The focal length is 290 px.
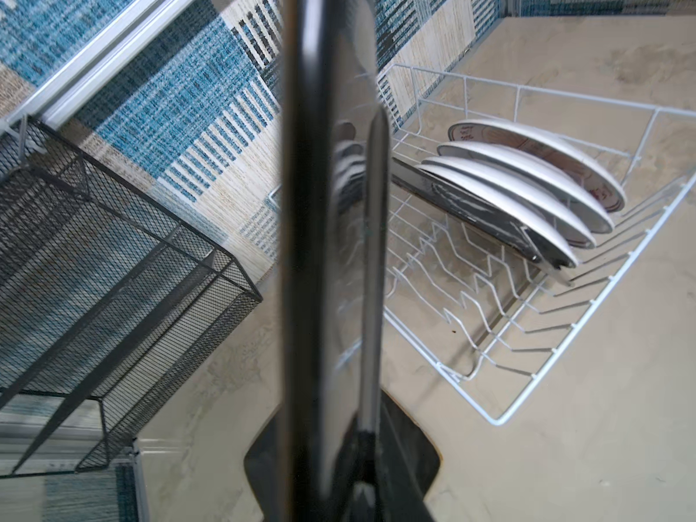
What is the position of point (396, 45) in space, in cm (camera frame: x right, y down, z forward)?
(9.5, -39.3, 55.8)

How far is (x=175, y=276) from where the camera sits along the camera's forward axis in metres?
0.492

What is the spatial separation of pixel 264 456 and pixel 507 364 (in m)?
0.334

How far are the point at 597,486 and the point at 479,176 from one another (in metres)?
0.286

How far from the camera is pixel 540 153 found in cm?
26.0

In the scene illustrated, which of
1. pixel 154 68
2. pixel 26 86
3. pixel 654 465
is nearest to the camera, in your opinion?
pixel 654 465

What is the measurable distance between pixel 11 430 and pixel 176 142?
477 millimetres

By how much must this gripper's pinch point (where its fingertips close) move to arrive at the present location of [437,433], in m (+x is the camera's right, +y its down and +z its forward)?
(0.105, 0.140, 0.248)

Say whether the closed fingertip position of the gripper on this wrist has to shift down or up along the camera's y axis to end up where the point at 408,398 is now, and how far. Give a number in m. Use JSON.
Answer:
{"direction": "down", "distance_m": 0.115}

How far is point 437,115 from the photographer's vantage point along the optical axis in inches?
23.18

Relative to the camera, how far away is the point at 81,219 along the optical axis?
1.302ft

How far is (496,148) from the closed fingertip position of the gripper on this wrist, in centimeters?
26.7

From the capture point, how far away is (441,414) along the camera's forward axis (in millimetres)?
350

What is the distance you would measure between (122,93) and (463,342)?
1.714ft

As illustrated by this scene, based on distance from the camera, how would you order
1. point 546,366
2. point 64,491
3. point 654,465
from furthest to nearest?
1. point 64,491
2. point 654,465
3. point 546,366

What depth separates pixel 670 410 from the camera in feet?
0.890

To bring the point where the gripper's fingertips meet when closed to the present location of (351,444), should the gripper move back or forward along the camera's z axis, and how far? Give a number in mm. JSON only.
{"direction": "back", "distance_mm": 26}

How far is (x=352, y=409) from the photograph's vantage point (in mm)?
61

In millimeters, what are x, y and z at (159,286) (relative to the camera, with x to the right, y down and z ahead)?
(-311, 38, 486)

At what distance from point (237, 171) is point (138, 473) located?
522 mm

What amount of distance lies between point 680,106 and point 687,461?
1.347ft

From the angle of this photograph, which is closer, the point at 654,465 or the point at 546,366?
the point at 546,366

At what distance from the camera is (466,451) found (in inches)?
12.76

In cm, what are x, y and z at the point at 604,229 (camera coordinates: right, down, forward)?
(24.3, -2.8, 27.2)

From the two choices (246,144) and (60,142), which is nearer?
(60,142)

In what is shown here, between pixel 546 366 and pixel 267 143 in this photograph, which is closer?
pixel 546 366

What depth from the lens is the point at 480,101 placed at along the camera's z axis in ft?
1.815
